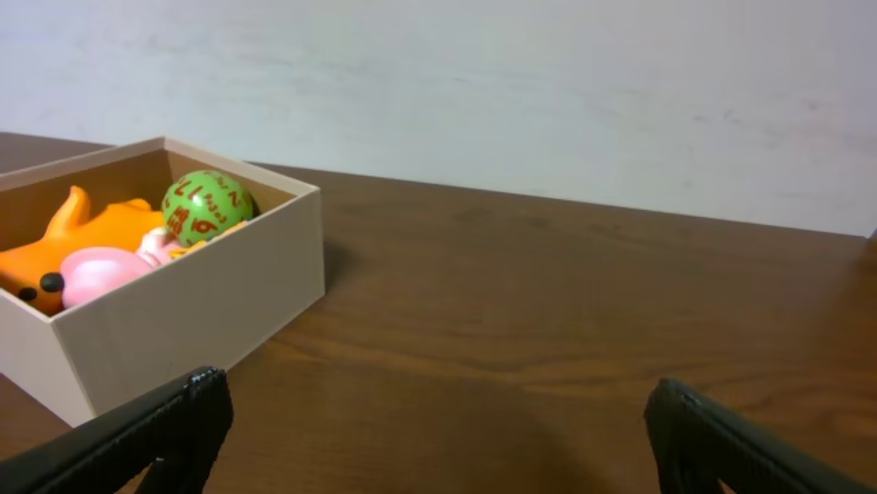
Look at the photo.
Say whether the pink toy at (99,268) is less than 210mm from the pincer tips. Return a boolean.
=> False
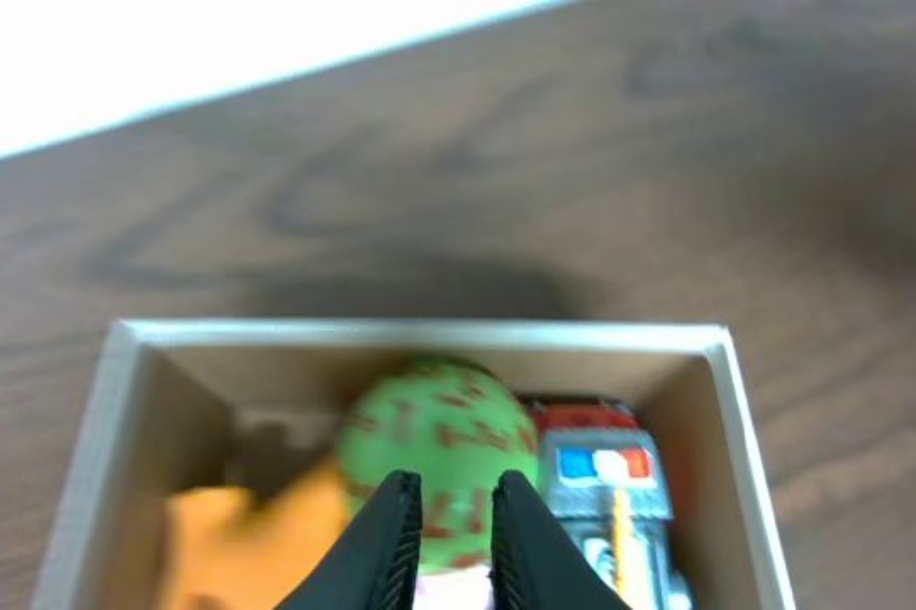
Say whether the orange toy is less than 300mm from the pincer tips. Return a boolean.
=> True
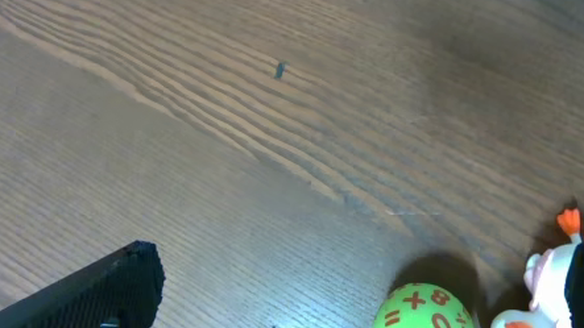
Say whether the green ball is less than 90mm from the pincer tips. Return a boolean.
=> False
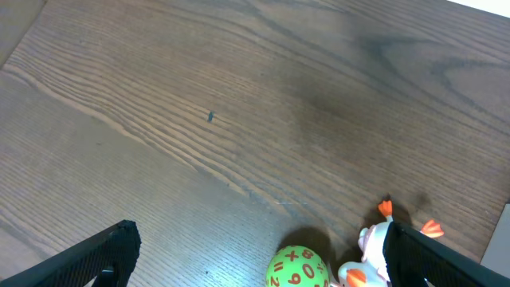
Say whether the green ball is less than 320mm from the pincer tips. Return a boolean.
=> True
